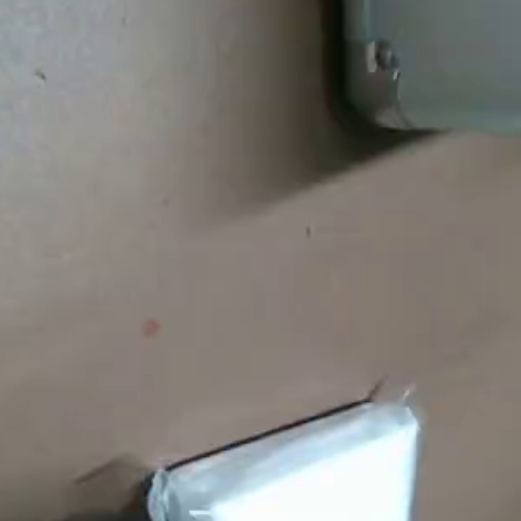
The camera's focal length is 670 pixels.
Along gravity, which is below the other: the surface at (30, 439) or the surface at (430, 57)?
the surface at (30, 439)
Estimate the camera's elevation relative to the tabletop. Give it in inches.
5.2in
